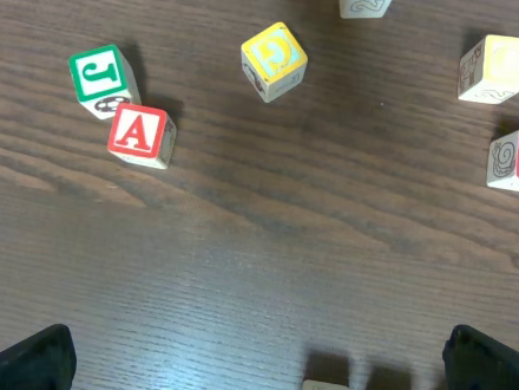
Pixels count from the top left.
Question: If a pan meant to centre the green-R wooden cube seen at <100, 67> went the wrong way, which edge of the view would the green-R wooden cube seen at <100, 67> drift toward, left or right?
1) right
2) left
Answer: 2) left

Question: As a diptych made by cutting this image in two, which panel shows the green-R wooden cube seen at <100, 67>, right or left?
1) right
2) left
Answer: 2) left

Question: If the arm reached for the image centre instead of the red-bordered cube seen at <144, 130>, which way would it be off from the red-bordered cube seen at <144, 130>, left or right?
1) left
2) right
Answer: 2) right

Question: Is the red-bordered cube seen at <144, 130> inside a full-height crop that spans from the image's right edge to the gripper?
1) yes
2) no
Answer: 2) no

